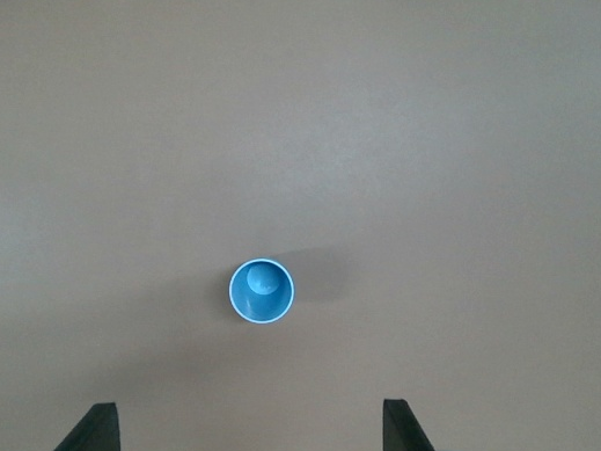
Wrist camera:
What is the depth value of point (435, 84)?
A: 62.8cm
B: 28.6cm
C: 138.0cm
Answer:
A
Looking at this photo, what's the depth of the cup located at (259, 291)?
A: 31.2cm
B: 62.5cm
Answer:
B
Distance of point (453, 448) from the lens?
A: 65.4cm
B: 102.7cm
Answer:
A
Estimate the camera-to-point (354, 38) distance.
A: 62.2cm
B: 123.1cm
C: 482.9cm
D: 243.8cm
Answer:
A
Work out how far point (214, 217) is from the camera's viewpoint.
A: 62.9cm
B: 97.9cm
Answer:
A
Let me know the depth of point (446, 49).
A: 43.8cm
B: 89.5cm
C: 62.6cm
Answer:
C
